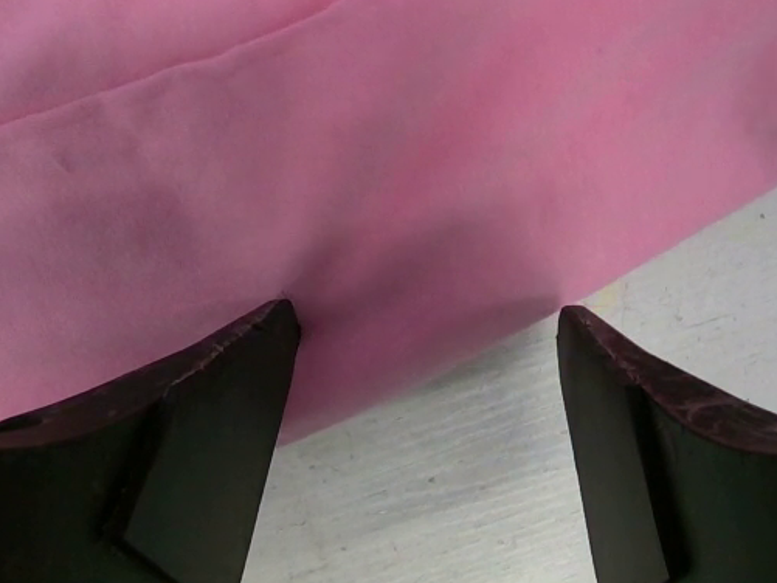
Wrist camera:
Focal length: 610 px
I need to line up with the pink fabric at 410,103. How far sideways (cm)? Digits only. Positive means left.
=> +0.3
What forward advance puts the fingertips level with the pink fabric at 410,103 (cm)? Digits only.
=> 3.3
